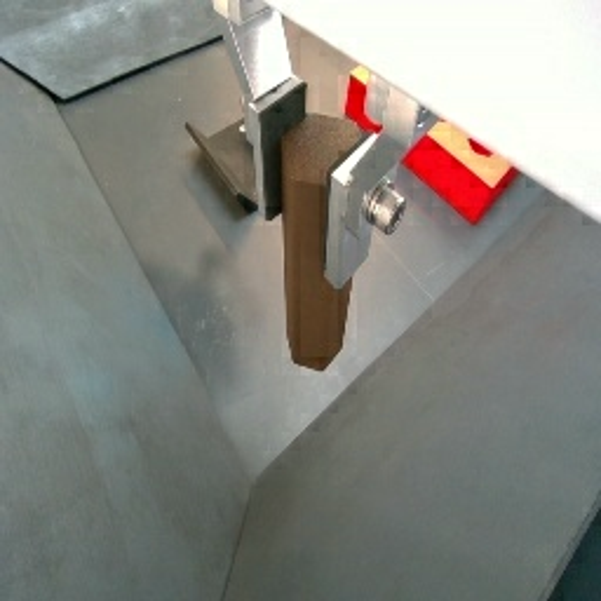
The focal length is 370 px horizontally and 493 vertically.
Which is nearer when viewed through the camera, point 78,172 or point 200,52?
point 78,172

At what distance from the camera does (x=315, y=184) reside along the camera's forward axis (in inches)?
4.87

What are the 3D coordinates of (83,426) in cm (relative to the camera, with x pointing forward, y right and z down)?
(24.3, -14.1, 6.3)

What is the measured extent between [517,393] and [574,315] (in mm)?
80

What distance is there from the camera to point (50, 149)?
43.0 centimetres

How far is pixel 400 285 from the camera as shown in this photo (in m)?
0.424

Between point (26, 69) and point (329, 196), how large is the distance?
0.592 metres

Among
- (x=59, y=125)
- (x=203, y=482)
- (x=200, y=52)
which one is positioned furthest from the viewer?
(x=200, y=52)

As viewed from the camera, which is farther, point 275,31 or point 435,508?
point 435,508

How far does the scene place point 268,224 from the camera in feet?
1.489

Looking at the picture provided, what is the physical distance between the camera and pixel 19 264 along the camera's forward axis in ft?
0.956

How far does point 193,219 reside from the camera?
45.0 cm

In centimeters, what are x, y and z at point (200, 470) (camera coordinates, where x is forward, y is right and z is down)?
(28.4, -7.2, 10.0)

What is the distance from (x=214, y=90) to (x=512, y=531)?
1.834 ft

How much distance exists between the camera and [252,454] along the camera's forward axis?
0.334 metres

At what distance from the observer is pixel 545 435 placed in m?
0.209

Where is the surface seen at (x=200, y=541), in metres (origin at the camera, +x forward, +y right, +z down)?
(0.248, -0.063, 0.123)

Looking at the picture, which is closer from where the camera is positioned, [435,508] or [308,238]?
[308,238]

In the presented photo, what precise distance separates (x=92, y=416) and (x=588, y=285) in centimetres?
38.8

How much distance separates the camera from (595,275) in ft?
0.986

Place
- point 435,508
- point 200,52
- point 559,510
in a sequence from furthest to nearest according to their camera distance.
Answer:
point 200,52 > point 435,508 > point 559,510

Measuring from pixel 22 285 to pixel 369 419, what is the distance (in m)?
0.286

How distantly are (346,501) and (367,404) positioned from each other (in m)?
0.086
